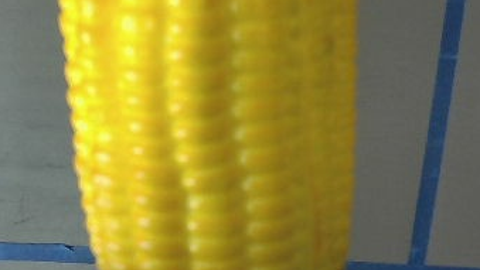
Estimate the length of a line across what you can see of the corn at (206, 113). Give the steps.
True size: about 4.7 cm
Endpoints: (71, 113), (354, 113)
Size in pixels = 354 - 71 = 283 px
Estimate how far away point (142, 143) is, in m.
0.099
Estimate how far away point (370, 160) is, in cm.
34.8
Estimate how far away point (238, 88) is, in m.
0.096
